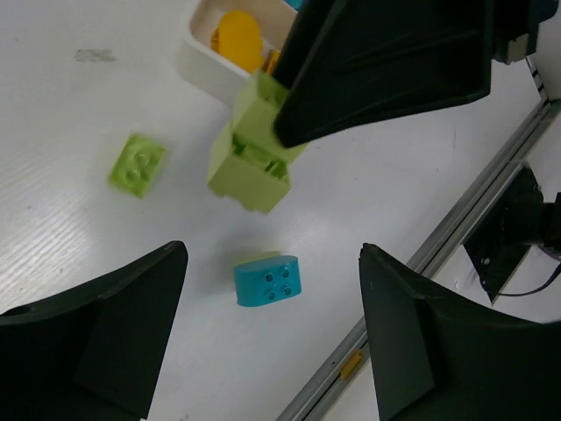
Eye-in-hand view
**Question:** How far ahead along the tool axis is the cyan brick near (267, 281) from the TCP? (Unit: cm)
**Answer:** 6.1 cm

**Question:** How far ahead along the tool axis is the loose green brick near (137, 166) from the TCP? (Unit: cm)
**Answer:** 13.0 cm

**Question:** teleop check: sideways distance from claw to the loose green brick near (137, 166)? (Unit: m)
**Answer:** Left: 0.115 m

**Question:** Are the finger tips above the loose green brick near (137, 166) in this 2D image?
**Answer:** No

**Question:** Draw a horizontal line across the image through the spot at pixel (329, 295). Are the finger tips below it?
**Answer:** No

